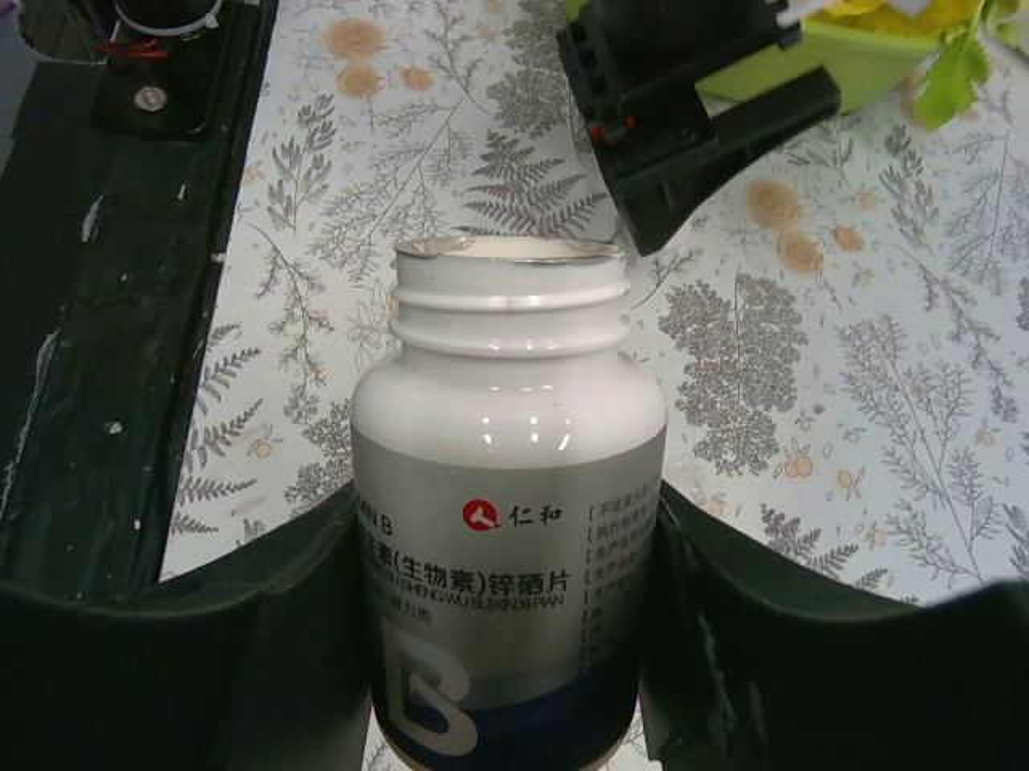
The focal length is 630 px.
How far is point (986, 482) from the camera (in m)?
0.35
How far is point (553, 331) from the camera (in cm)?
8.2
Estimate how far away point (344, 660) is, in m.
0.10
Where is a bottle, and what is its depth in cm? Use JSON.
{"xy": [508, 429], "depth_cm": 8.0}
